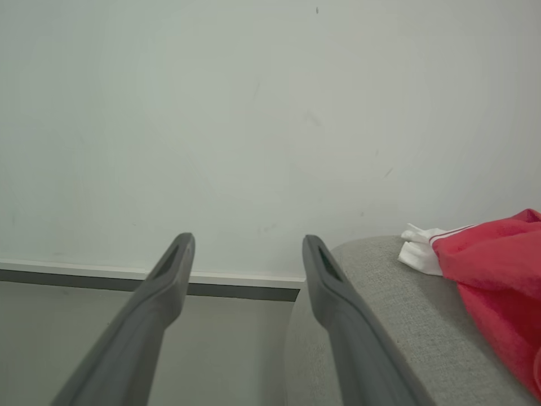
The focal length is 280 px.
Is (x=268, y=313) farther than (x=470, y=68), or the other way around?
(x=268, y=313)

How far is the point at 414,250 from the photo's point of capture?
270 mm

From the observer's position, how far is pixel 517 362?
16.1 centimetres

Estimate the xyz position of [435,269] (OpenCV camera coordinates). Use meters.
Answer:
(0.151, 0.061, 0.254)

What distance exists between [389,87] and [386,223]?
270mm

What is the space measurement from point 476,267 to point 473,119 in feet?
1.418

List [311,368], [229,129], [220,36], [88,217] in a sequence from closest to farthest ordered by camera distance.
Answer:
[311,368]
[220,36]
[229,129]
[88,217]

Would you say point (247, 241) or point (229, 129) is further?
point (247, 241)

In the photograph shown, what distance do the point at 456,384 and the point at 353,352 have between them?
0.165m

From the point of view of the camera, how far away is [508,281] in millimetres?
179

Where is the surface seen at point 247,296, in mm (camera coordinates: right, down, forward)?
(-58, 232, 668)

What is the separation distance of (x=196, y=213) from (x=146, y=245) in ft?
0.487

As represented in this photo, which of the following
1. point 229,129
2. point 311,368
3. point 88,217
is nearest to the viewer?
point 311,368

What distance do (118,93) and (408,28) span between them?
0.491m

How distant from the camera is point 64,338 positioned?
0.514 m

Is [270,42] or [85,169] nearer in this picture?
[270,42]

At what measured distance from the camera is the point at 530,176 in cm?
56.7

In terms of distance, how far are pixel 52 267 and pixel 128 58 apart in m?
0.514

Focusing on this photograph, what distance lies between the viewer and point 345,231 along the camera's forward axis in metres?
0.608

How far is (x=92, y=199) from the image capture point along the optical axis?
1.819 ft

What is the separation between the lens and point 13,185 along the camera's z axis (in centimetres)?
53.3

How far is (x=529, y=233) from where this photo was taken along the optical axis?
0.686 feet

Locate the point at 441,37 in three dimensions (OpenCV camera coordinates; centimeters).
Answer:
(27.3, -26.5, 46.1)
